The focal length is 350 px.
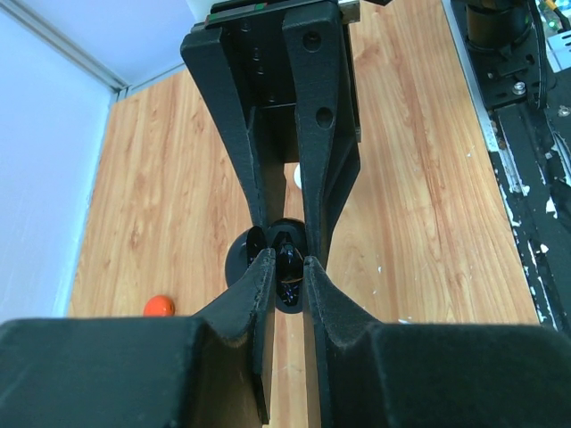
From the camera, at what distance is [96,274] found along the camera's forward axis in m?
0.624

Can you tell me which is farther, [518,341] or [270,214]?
[270,214]

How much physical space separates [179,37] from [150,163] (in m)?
0.312

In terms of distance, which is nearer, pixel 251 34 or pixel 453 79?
pixel 251 34

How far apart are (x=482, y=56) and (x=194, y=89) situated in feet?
1.636

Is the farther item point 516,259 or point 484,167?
point 484,167

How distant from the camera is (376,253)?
0.405 meters

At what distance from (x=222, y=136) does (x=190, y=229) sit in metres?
0.402

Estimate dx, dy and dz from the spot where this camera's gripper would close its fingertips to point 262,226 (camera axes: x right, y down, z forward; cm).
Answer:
(-1.4, -1.3, 3.2)

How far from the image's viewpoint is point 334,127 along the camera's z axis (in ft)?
0.529

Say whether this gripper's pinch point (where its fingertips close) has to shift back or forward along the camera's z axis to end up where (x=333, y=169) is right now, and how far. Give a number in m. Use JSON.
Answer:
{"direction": "forward", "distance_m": 0.030}

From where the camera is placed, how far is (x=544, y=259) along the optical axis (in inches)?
12.89

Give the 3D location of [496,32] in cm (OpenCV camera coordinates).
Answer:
(22.9, -20.6, 38.3)

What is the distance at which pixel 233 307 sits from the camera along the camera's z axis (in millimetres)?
87

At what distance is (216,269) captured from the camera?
19.79 inches

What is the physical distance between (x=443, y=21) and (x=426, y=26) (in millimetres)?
23

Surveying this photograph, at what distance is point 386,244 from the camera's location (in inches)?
15.82

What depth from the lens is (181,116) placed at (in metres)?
0.671

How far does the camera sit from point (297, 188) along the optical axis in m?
0.486

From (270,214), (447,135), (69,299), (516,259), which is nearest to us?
(270,214)

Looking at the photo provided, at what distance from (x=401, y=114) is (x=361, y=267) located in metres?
0.207

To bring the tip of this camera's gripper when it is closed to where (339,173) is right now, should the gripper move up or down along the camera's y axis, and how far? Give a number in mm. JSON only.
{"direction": "up", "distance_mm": 42}

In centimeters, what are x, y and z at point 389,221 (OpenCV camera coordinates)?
(11.6, 0.5, 41.0)

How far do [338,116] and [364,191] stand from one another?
0.914 feet

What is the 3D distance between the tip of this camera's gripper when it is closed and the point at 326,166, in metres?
0.050

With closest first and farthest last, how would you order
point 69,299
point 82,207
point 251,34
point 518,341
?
point 518,341, point 251,34, point 69,299, point 82,207

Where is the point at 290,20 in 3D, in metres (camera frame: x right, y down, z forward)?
(0.000, -0.080, 0.141)
